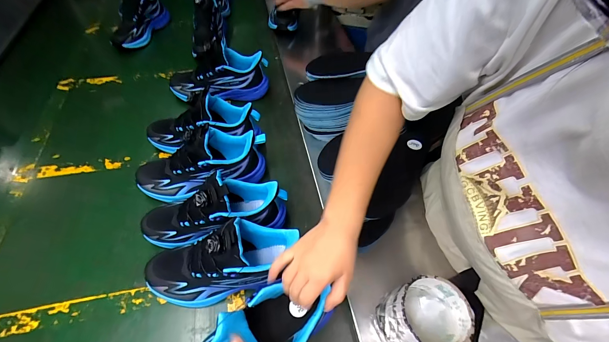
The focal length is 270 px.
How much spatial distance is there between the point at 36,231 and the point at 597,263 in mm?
744

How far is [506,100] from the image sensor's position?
0.215 m

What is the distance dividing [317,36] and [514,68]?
104.5 cm

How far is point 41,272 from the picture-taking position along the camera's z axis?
447mm

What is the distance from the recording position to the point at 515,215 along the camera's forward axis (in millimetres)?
224

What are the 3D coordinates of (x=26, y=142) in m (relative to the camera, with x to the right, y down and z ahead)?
(-0.623, -0.063, 0.601)

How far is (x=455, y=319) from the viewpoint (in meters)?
0.337

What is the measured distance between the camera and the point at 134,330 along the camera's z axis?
0.403 m

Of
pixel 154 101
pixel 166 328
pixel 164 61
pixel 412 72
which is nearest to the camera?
pixel 412 72

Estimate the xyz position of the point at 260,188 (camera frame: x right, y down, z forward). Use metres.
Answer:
(-0.076, 0.031, 0.467)

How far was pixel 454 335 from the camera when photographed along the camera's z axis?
333 millimetres

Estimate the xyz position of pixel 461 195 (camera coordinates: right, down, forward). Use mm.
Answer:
(148, 23, 254)

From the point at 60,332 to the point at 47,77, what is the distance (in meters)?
0.712

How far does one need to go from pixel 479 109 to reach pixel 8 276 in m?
0.709

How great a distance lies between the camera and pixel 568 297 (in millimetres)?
190

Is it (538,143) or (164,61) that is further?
(164,61)

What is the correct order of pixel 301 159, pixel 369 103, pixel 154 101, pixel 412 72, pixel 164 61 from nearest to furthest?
1. pixel 412 72
2. pixel 369 103
3. pixel 301 159
4. pixel 154 101
5. pixel 164 61

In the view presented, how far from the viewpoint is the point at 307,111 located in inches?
21.23

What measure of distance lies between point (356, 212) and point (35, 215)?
23.18 inches

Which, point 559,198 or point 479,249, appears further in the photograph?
point 479,249

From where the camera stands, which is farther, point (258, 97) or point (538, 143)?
point (258, 97)

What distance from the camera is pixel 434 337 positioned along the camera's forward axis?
0.336m

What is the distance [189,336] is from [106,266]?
195 mm
